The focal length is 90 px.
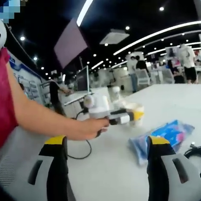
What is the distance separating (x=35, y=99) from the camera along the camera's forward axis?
9.762 ft

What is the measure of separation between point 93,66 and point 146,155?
5.327 m

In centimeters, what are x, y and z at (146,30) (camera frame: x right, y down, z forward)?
(197.0, -306.8, 259.0)

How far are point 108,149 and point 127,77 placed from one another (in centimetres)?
494.1

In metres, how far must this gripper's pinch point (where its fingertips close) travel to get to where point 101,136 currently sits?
0.250

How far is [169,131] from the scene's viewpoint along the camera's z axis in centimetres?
19.0

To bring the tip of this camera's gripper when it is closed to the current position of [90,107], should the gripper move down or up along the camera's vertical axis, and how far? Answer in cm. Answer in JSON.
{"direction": "up", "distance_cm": 3.3}

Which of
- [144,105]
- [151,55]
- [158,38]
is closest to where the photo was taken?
[144,105]

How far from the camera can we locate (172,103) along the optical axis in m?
0.398

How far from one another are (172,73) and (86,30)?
2.980m

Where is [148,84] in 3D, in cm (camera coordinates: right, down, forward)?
(154.1, -51.5, 251.2)

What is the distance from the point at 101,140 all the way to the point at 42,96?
4.839 meters

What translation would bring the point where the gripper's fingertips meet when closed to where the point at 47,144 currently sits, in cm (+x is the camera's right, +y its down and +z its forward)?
(-8.2, -0.2, -4.7)

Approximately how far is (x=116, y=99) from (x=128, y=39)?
4496 millimetres

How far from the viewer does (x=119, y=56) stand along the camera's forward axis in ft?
15.608

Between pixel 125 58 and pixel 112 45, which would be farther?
pixel 125 58

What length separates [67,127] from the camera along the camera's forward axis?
0.214 meters

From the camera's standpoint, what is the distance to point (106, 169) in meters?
0.191

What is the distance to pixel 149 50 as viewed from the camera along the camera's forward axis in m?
4.213

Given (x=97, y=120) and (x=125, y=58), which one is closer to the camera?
(x=97, y=120)

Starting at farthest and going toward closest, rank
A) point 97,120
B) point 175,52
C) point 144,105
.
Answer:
point 175,52 → point 144,105 → point 97,120

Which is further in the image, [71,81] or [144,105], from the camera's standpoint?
[71,81]

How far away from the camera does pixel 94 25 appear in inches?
82.23

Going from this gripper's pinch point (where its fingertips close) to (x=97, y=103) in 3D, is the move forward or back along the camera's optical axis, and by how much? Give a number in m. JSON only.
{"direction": "forward", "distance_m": 0.128}

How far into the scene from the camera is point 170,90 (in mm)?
619

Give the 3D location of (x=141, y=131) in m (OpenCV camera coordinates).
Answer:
(0.156, 0.123, 0.300)

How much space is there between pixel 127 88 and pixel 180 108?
4.770 meters
